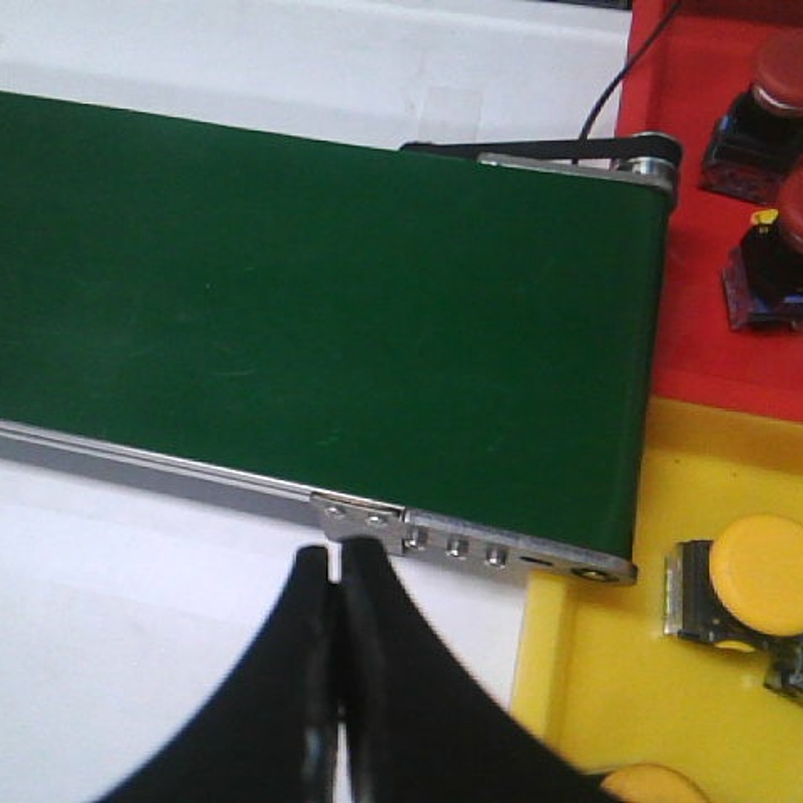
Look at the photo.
If the yellow button at [775, 577] slid sideways at a constant speed, which way, left or right, would get it out of the photo later? left
Moving sideways at a steady speed, the yellow tray at [614, 693] would exit the picture quickest by heading which way, left or right? right
